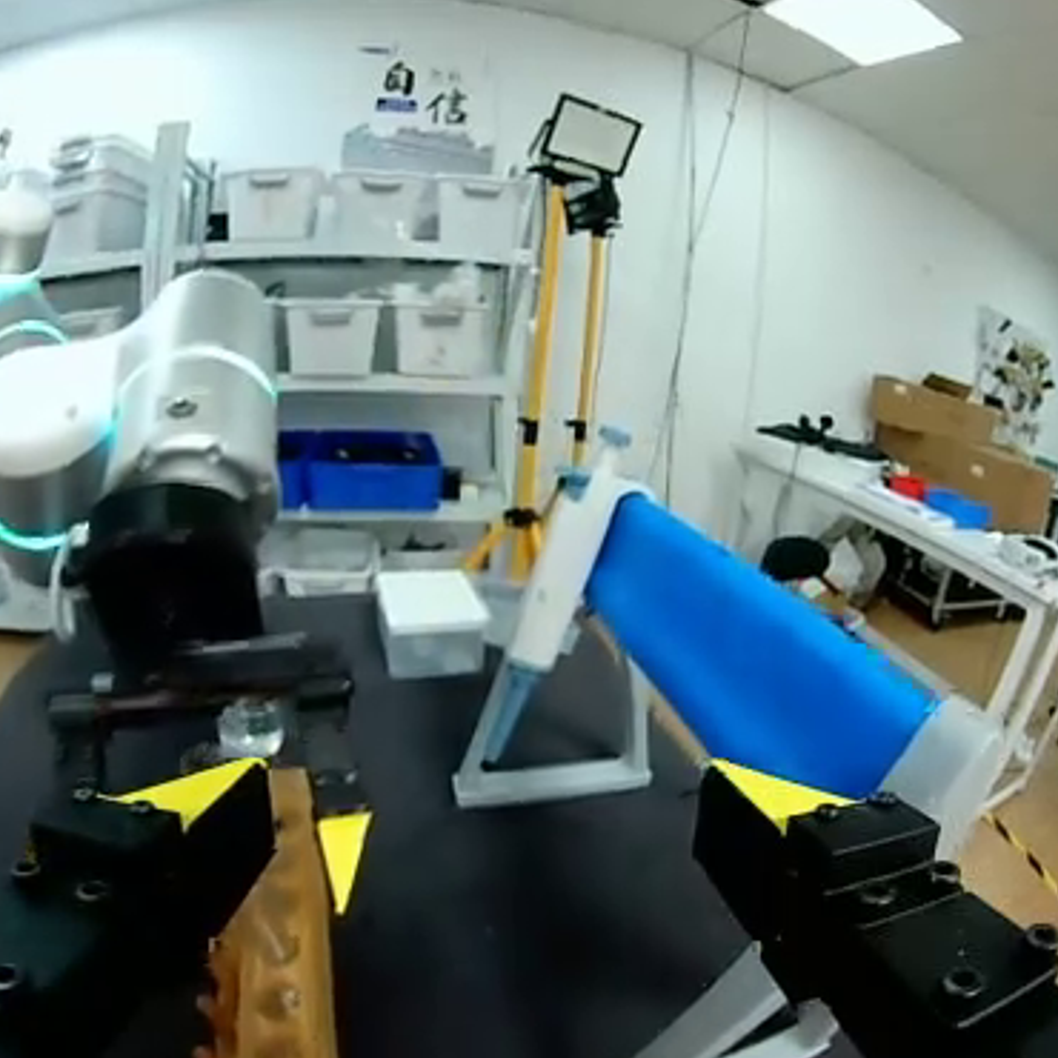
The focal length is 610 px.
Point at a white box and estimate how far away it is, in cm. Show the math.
Position in the image: (430, 610)
Endpoints: (381, 627), (487, 618)
Size in pixels = sqrt((487 - 381)^2 + (627 - 618)^2) = 106 px
True size ≈ 10.8 cm
Distance from the camera = focal length * true size / size in pixels = 610 * 10.8 / 106 = 62.2 cm
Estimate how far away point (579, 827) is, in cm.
43.1
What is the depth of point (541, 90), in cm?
193.8
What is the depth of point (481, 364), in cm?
220.3
